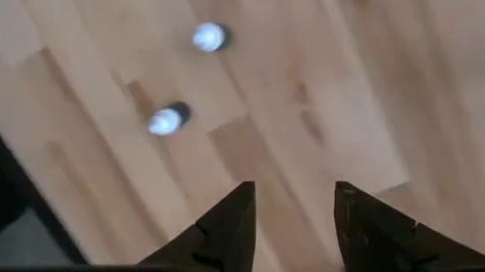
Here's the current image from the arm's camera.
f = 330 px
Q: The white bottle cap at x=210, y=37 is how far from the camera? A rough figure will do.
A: 21cm
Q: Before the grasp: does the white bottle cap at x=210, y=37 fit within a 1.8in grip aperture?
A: Yes
